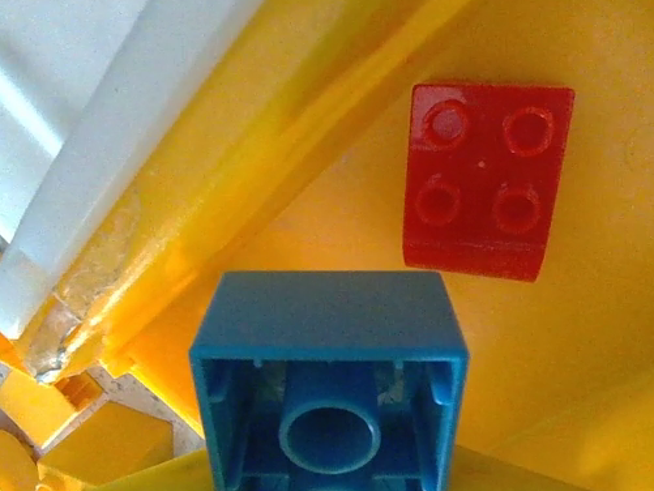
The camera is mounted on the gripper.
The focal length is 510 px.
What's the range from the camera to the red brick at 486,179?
Somewhere near 11 centimetres.
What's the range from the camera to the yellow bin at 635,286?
Somewhere near 13 centimetres.
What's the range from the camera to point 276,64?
Somewhere near 7 centimetres.
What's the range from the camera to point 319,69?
Somewhere near 7 centimetres.
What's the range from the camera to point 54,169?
Somewhere near 8 centimetres.
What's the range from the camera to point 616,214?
Somewhere near 12 centimetres.
